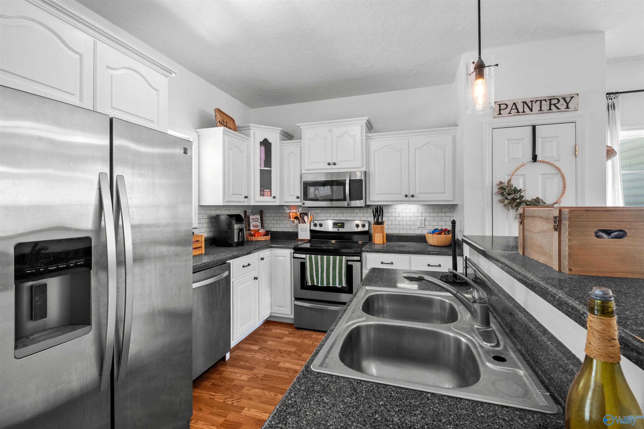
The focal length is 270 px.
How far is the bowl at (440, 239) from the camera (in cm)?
296.4
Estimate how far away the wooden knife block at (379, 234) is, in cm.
322.6
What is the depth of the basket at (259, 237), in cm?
362.8
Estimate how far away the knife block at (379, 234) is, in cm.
322.6
